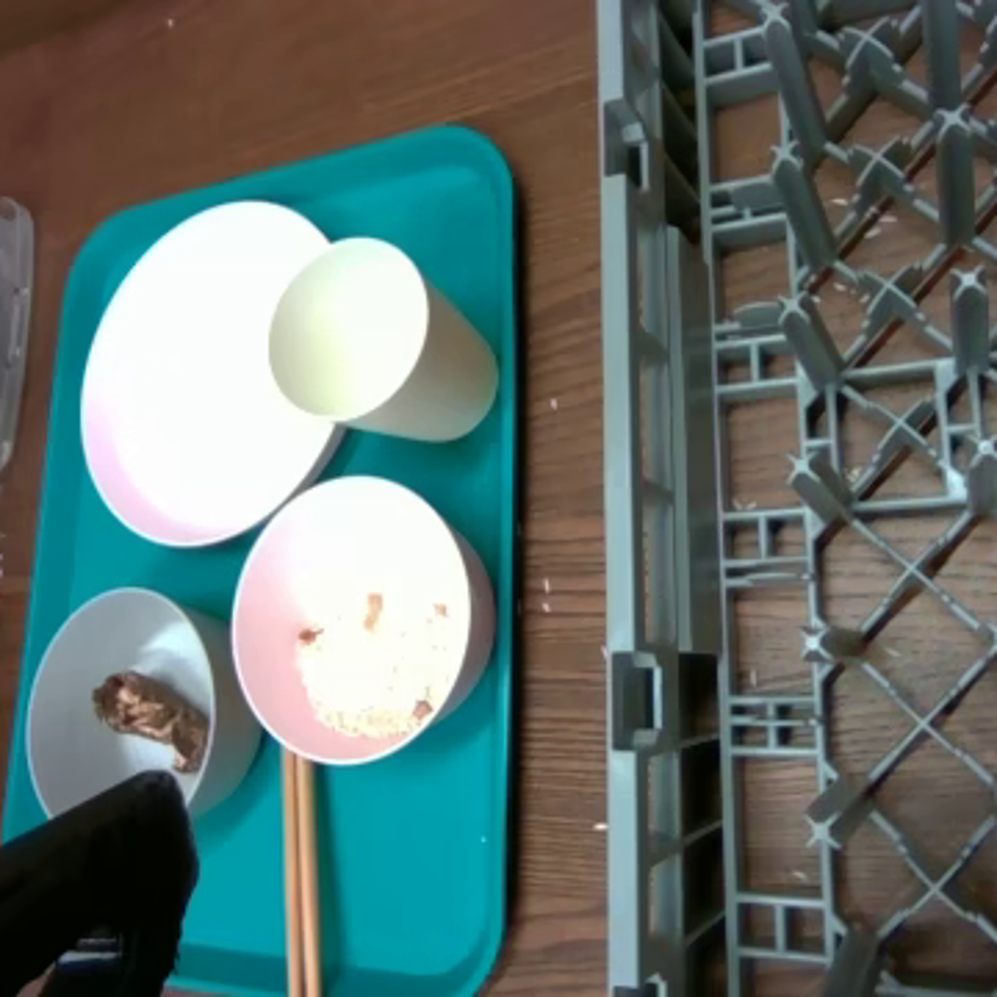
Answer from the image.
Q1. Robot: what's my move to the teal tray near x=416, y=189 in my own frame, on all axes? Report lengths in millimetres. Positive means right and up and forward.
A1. -106, 22, 414

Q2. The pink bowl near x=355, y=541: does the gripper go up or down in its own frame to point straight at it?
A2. down

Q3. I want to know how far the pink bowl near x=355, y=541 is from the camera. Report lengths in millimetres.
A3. 404

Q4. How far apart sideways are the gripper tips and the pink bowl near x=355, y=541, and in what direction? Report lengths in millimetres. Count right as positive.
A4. -119

